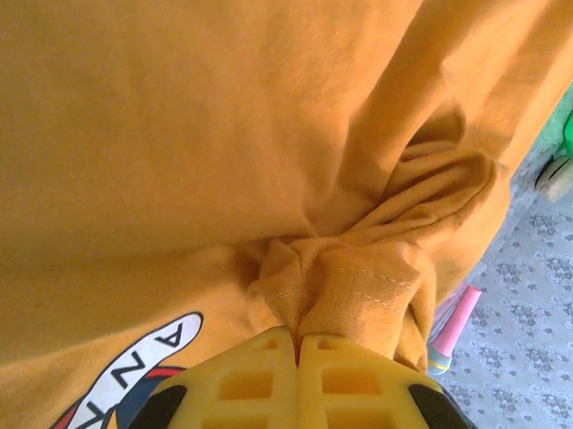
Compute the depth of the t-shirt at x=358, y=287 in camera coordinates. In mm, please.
92 mm.
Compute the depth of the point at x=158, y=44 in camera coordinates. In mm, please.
66 mm.
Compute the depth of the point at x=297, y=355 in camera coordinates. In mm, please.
75 mm.
